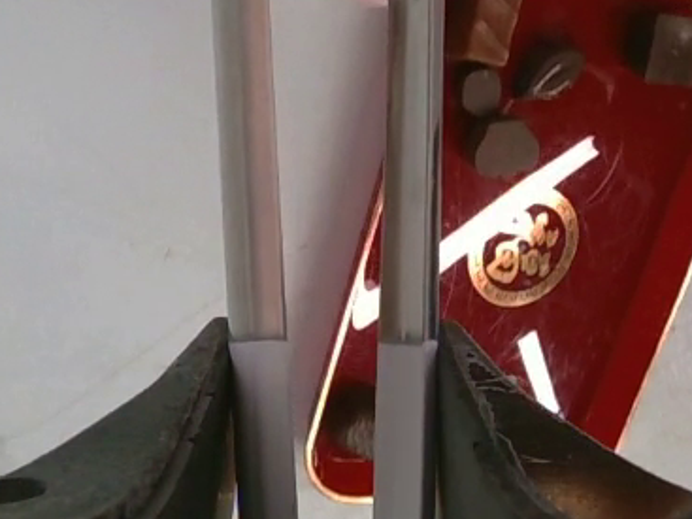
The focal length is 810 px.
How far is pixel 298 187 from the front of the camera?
1.019 ft

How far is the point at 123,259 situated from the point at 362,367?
0.114 metres

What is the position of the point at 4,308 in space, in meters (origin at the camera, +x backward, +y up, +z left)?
(-0.289, -0.017, 0.121)

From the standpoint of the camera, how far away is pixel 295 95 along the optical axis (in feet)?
0.970

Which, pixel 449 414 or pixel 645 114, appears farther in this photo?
pixel 645 114

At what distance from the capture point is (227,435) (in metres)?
0.106

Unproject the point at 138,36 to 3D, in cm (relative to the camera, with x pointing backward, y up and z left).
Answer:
(-26.9, 7.4, 6.9)

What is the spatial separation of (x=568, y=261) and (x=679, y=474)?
0.179 m

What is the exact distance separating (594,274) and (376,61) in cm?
15.4

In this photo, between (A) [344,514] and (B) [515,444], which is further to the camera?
(A) [344,514]

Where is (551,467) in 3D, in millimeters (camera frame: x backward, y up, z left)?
(-80, -20, -20)

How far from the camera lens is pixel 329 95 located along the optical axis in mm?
300

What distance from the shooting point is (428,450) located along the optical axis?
11.7cm

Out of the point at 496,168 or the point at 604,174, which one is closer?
the point at 496,168

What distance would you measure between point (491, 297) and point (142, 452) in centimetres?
29.0

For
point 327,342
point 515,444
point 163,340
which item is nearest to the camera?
point 515,444

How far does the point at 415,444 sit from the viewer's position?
11.6cm

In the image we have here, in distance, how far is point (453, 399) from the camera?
0.105 meters

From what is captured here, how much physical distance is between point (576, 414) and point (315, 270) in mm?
170

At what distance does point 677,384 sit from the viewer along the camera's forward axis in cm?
43.4

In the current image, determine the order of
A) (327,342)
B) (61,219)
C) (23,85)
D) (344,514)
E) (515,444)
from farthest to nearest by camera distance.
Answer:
(344,514) → (327,342) → (61,219) → (23,85) → (515,444)

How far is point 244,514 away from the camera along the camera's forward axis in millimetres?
112

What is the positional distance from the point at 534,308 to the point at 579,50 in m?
0.119
